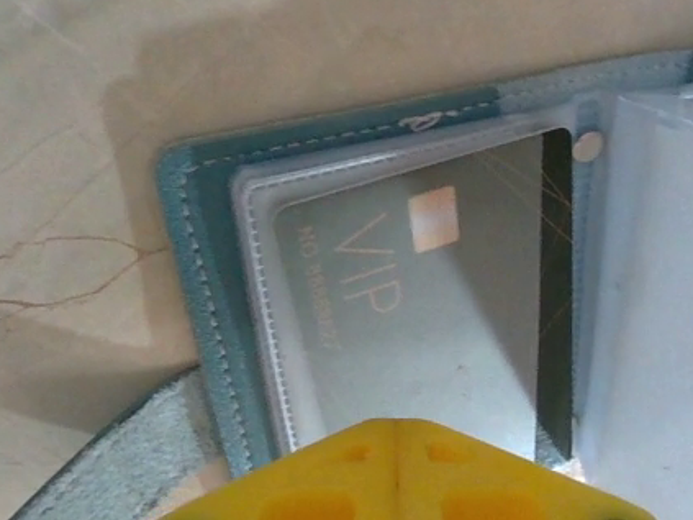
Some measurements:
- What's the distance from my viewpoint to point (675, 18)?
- 0.116 metres.
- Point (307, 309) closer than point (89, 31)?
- No.
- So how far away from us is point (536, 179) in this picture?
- 0.113 metres.
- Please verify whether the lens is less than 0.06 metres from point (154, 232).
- No.
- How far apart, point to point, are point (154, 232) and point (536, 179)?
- 0.066 metres.
